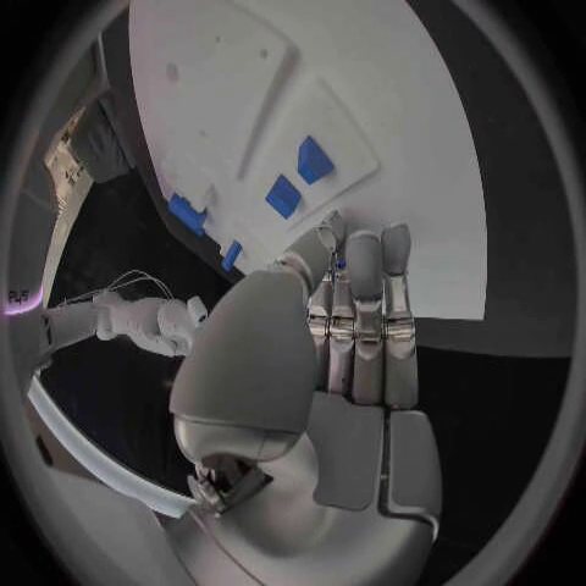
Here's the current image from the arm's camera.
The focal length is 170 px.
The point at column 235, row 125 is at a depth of 0.089 m.
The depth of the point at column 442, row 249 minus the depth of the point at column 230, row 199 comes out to -0.082 m.
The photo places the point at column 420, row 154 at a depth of 0.061 m.
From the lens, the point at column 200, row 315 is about 0.319 m away.
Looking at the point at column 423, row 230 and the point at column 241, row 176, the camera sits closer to the point at column 423, row 230.
